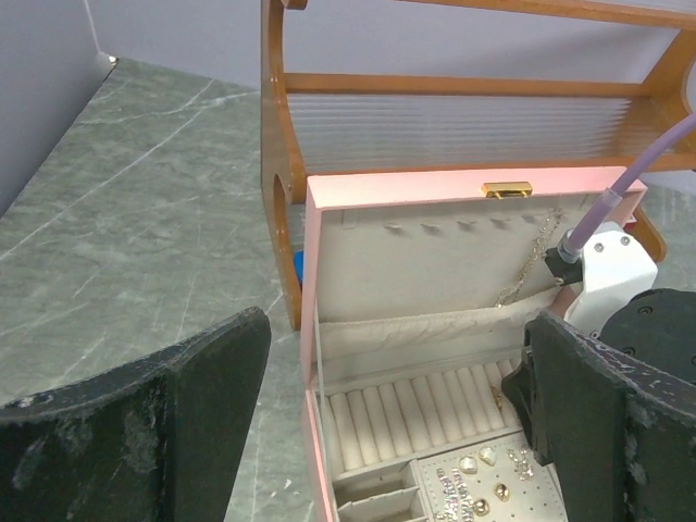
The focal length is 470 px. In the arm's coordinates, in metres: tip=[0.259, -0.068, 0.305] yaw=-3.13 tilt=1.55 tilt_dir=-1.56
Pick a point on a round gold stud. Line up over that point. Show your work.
Round gold stud: at (501, 489)
Where the gripper would land: (321, 479)
Offset right in the image ~ 0.133 m
Offset up in the image ~ 0.003 m
Image right, in the arm's axes = (cos(yaw), sin(yaw)) = (cos(-3.13), sin(-3.13)) = (-1.000, -0.012)
Image up, in the arm's axes = (-sin(yaw), cos(yaw)) = (0.012, -1.000)
Move = offset right * image right + offset up * image up = 0.133 * (-1.000, -0.012) + 0.003 * (0.012, -1.000) = (-0.133, -0.005) m
Target = tip + move = (0.259, -0.068) + (-0.133, -0.005) = (0.126, -0.073) m
Distance to move = sqrt((-0.133)**2 + (-0.005)**2) = 0.133 m
Lined up before moving (within 0.02 m)? 0.133 >= 0.02, so no
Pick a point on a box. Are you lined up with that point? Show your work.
Box: at (427, 285)
Where the gripper would land: (321, 479)
Offset right in the image ~ 0.052 m
Offset up in the image ~ 0.120 m
Image right, in the arm's axes = (cos(yaw), sin(yaw)) = (cos(-3.13), sin(-3.13)) = (-1.000, -0.012)
Image up, in the arm's axes = (-sin(yaw), cos(yaw)) = (0.012, -1.000)
Move = offset right * image right + offset up * image up = 0.052 * (-1.000, -0.012) + 0.120 * (0.012, -1.000) = (-0.051, -0.121) m
Target = tip + move = (0.259, -0.068) + (-0.051, -0.121) = (0.208, -0.189) m
Distance to move = sqrt((-0.051)**2 + (-0.121)**2) = 0.131 m
Lined up (within 0.02 m)? 0.131 >= 0.02, so no
